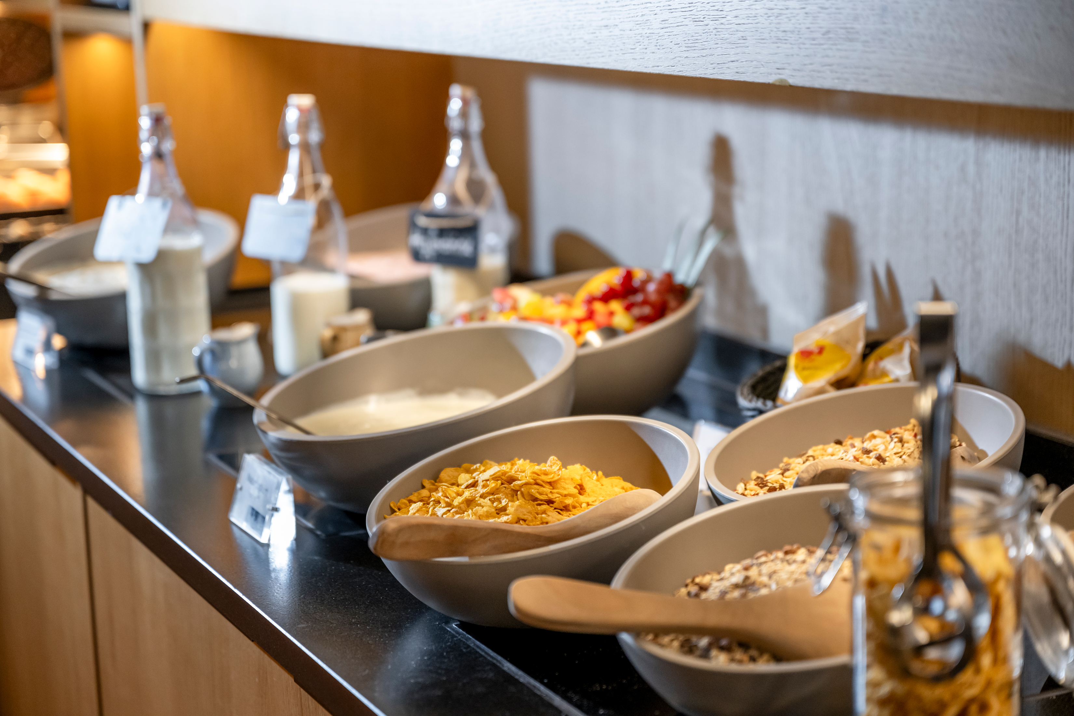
How wide is the glass milk bottle at <167, 274>, for grasping purposes?
[a] 0.08 metres [b] 0.13 metres
a

Roughly how long would you say the glass milk bottle at <167, 274> is?
[a] 0.44 metres [b] 0.31 metres
b

What's the depth of the metal tongs at <931, 590> in this frame?
[a] 1.31 metres [b] 1.87 metres [c] 0.91 metres [d] 2.68 metres
c

Bigger object, the beige oval bowl at <568, 557> or the bowl of yogurt at <411, 404>? answer pls
[a] the beige oval bowl [b] the bowl of yogurt
b

How long is the bowl of granola at <857, 437> in actual size?
[a] 0.83 metres [b] 0.38 metres [c] 0.56 metres [d] 0.26 metres
d

